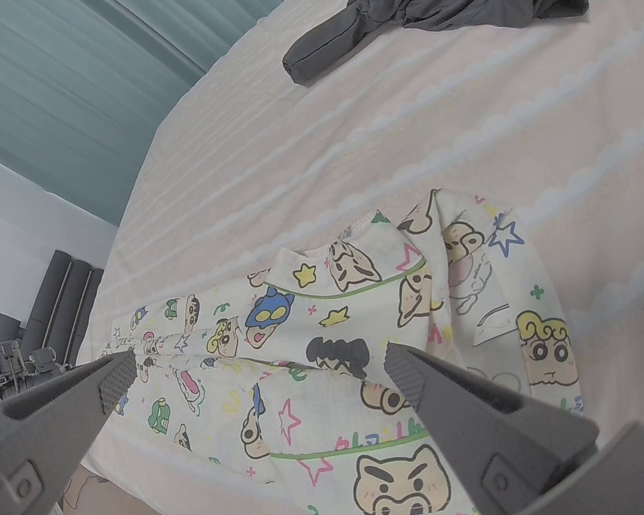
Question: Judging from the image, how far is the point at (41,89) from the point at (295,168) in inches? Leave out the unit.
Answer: 76.3

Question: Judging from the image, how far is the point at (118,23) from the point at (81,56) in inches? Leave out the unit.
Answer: 12.8

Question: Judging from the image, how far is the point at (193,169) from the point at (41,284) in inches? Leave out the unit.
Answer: 75.0

